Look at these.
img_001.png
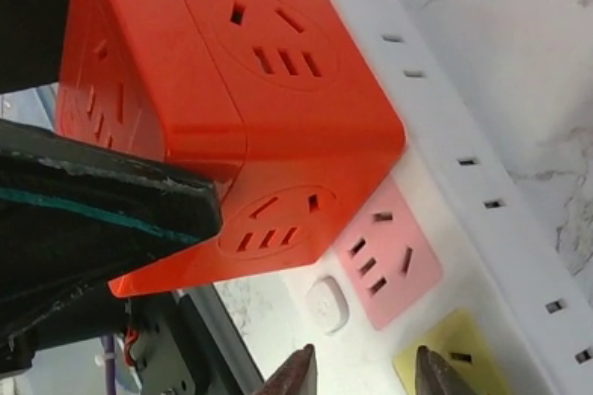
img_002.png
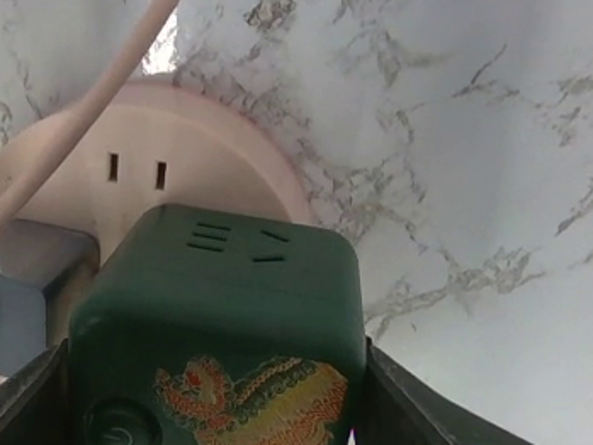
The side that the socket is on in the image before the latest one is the right.
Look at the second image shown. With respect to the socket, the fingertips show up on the right side of the frame.
